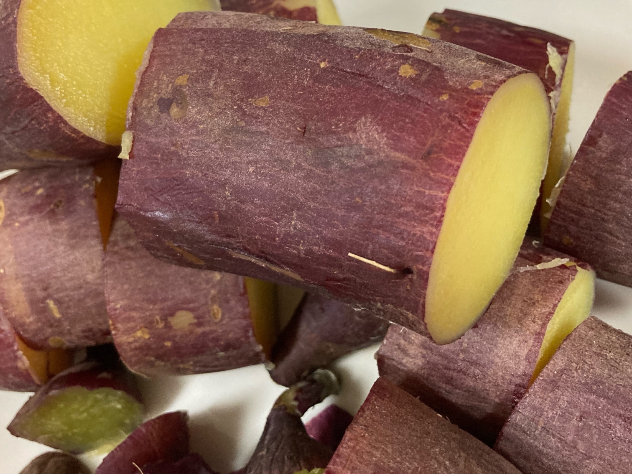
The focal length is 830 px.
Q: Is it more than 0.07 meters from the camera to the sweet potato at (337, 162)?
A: Yes.
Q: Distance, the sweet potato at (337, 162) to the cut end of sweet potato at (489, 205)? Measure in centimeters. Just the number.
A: 3.2
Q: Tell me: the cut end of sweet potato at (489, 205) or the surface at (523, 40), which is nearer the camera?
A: cut end of sweet potato at (489, 205)
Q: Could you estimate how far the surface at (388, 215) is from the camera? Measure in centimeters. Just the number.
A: 14.9
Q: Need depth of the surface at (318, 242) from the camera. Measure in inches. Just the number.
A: 6.2
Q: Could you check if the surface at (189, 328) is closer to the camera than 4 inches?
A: No.
